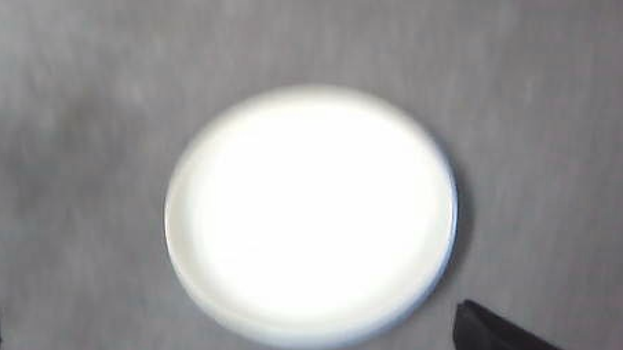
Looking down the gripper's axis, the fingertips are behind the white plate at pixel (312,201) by 33.4 cm.
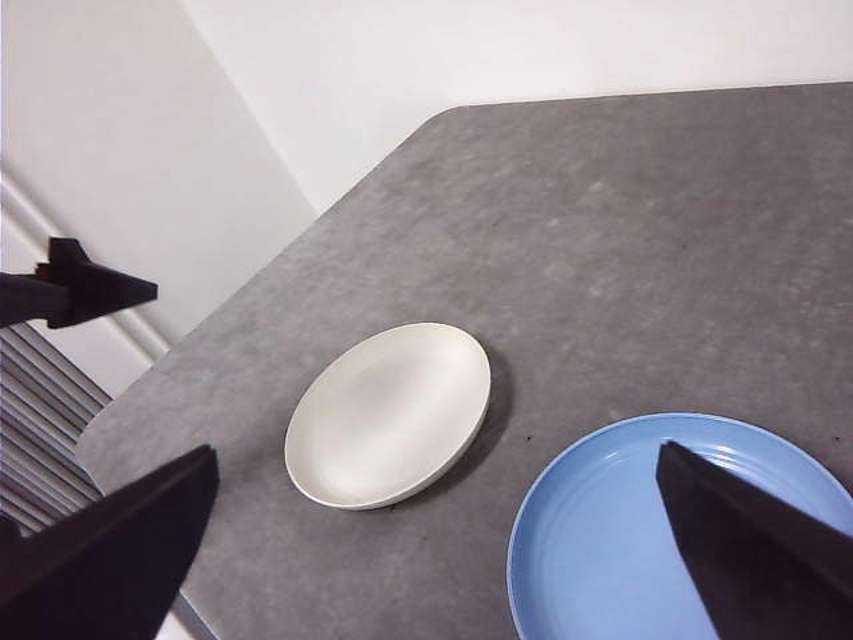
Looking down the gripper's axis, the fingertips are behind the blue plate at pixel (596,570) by 18.9 cm.
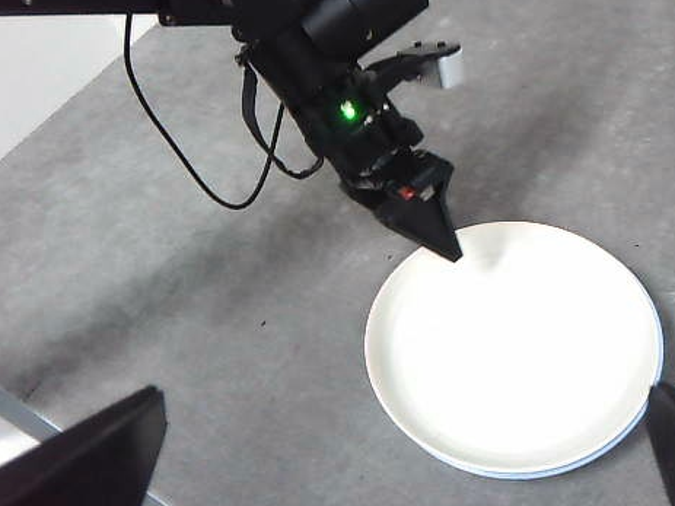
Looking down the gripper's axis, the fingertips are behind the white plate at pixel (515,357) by 31.5 cm.
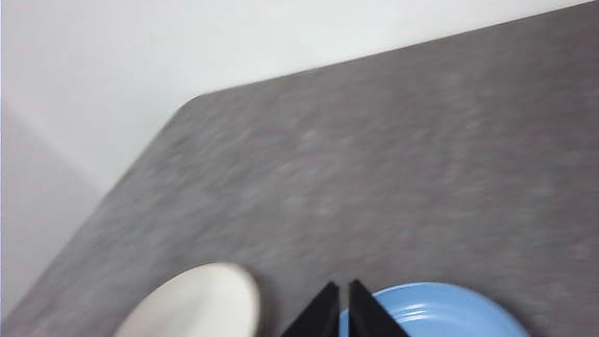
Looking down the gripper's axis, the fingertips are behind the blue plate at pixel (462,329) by 21.5 cm.
